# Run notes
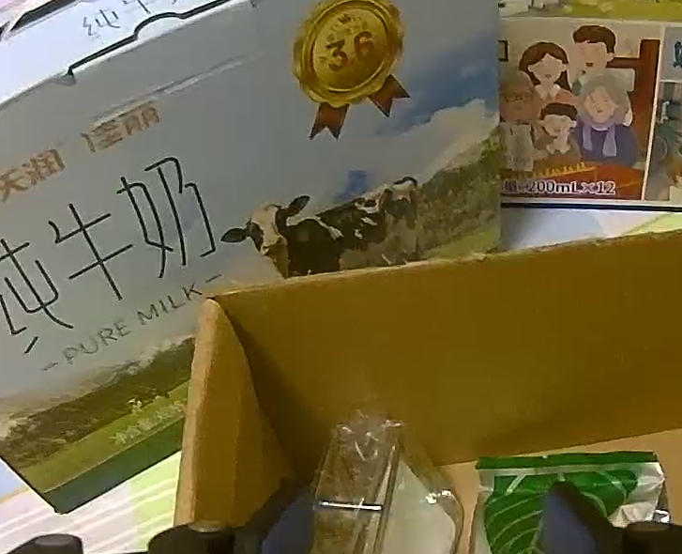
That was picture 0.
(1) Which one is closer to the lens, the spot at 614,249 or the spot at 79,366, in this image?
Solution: spot at 614,249
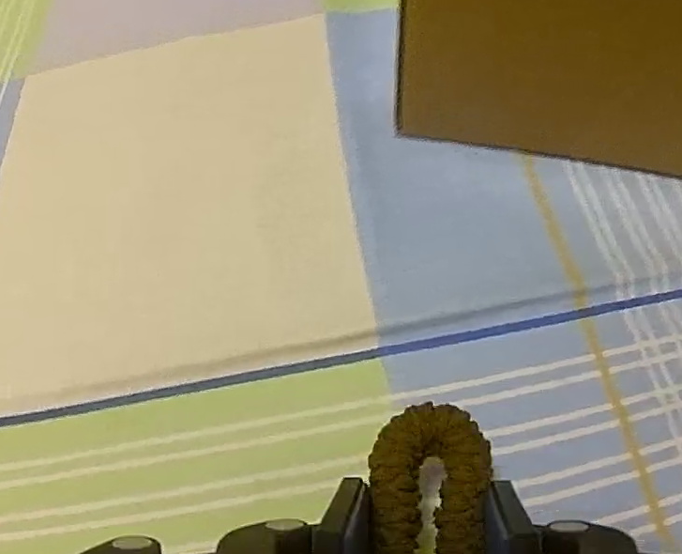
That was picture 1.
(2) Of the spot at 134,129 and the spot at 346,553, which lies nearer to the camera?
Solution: spot at 346,553
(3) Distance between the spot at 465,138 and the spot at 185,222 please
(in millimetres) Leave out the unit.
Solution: 111
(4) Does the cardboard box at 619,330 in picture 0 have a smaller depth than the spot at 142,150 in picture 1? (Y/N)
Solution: Y
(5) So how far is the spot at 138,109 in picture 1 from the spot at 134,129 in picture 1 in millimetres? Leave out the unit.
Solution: 12
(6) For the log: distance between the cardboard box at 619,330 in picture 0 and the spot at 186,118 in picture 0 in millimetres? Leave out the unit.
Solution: 172
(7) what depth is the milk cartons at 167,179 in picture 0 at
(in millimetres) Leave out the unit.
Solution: 249
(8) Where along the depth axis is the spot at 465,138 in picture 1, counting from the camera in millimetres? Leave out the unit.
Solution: 267
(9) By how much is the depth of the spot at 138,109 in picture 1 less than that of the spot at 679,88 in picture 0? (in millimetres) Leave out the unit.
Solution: 47
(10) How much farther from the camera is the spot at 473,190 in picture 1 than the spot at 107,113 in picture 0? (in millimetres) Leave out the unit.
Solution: 35
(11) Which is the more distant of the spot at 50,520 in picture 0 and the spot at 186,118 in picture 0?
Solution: spot at 50,520 in picture 0
